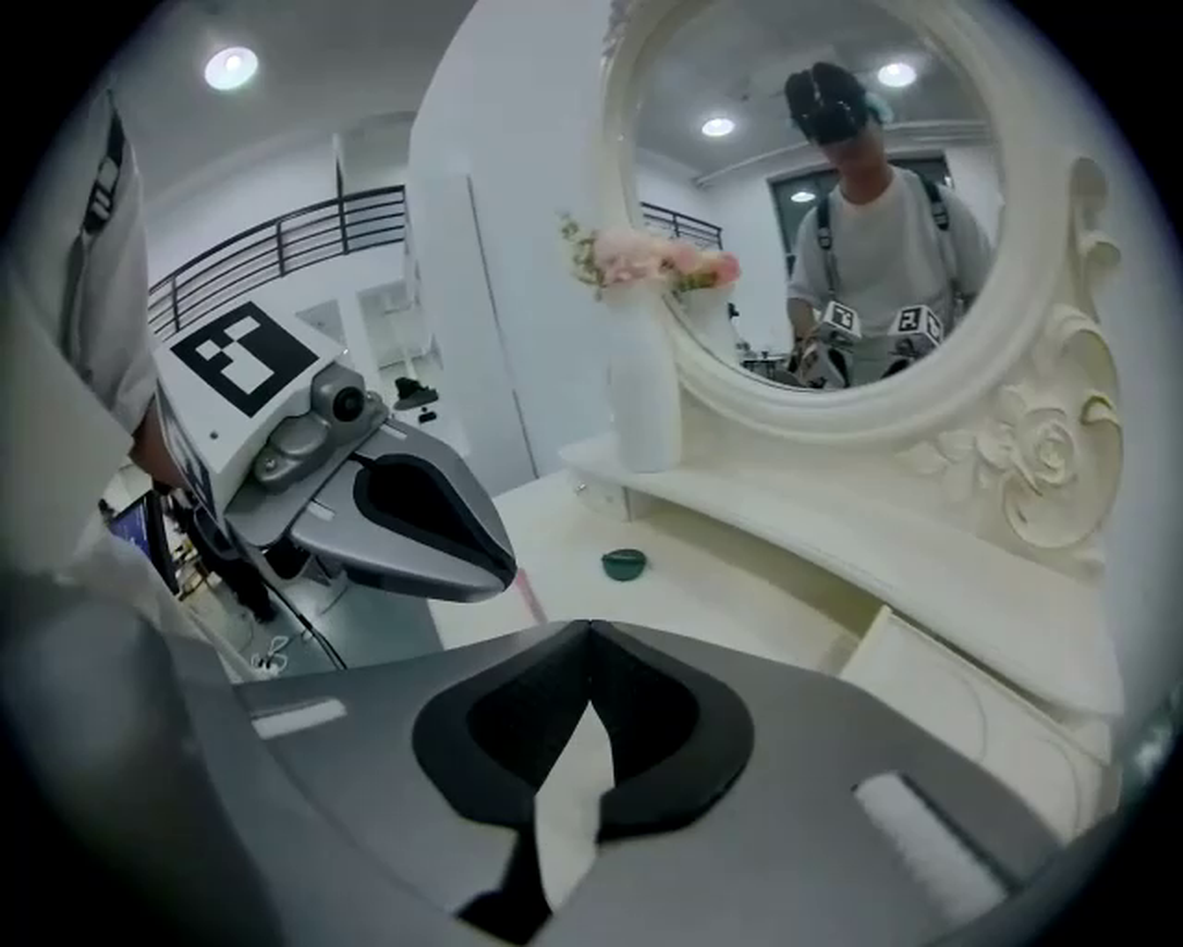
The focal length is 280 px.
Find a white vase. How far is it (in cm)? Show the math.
Position in the image: (642, 376)
Opposite edges: (609, 380), (676, 376)
Size in the image = √((676 - 609)² + (380 - 376)²) = 67 px
Actual size ≈ 8.8 cm
Distance = focal length × actual size / size in the image = 280 × 8.8 / 67 = 36.8 cm
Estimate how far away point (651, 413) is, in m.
0.351
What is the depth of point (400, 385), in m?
2.109
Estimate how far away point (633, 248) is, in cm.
26.7
